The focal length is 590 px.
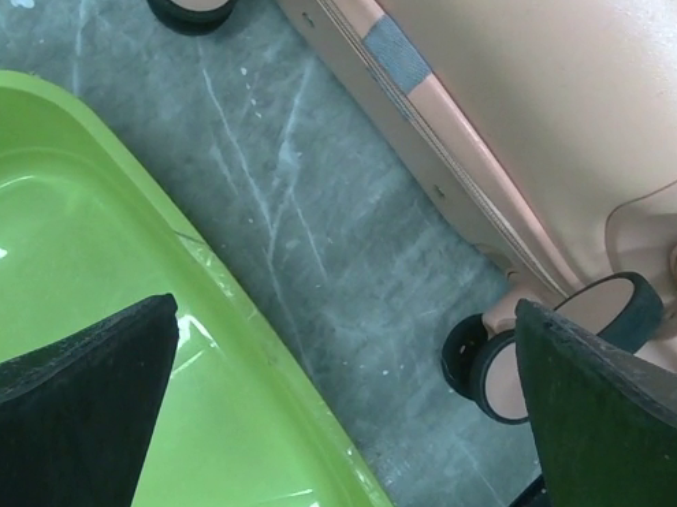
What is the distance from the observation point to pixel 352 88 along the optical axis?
341 mm

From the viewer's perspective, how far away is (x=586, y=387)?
0.10m

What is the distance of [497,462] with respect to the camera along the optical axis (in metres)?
0.38

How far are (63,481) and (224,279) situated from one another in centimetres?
18.7

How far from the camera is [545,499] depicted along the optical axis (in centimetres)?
37.7

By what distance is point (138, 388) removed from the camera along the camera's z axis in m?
0.13

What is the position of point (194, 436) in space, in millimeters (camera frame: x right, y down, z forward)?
(-84, 108, 352)

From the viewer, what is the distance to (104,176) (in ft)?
1.11

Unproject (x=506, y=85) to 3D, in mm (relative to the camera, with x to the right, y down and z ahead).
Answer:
(58, -58, 199)

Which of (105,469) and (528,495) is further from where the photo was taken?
(528,495)

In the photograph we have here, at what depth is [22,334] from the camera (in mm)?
344

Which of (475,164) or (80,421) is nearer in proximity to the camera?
(80,421)

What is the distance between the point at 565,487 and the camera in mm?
111

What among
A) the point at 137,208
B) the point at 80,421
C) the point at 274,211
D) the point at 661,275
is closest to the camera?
the point at 80,421

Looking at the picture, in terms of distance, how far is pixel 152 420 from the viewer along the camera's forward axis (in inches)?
5.45

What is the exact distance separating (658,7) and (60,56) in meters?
0.33

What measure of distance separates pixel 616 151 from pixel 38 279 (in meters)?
0.31

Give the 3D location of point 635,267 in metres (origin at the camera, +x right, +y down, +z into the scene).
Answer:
(0.109, 0.005, 0.211)

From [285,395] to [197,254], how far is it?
10.1cm

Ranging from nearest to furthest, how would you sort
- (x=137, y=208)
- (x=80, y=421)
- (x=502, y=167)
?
(x=80, y=421) < (x=502, y=167) < (x=137, y=208)

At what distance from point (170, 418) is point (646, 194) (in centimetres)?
28.4

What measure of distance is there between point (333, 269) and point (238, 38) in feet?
0.52

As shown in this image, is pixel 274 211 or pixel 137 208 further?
pixel 274 211
